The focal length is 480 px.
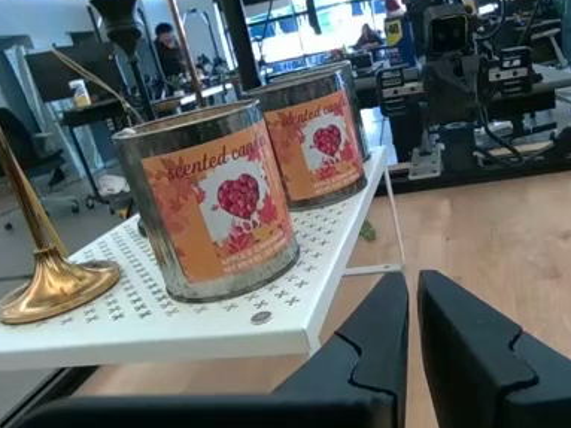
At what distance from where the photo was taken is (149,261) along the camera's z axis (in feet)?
1.094

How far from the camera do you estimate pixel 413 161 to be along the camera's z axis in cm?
82.5

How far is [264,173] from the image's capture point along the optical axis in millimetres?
246

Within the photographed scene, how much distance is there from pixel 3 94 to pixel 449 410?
5756mm

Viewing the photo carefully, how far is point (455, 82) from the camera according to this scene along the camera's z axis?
524 mm

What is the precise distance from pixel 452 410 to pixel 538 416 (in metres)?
0.034

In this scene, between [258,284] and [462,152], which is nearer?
[258,284]

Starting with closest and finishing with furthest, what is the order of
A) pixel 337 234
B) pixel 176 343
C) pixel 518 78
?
pixel 176 343 → pixel 337 234 → pixel 518 78

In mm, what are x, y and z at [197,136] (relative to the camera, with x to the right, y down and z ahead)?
(-38, -35, 223)

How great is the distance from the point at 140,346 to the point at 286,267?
0.255 ft

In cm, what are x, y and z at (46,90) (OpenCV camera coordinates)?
(-193.0, -102.0, 426.9)

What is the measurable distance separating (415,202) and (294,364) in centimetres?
37.9

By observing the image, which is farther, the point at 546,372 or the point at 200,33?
the point at 200,33

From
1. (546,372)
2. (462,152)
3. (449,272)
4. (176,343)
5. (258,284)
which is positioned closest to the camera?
(546,372)

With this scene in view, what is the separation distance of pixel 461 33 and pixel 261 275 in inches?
17.10

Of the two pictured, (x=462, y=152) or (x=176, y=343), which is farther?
(x=462, y=152)

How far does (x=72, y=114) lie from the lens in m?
4.078

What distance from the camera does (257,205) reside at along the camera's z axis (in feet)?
0.795

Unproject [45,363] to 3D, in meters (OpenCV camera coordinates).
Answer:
(-0.113, 0.071, 0.252)

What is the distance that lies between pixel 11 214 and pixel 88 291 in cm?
568.3

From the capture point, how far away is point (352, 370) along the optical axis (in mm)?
63

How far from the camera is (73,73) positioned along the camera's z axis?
166.76 inches

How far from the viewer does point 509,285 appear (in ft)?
1.421
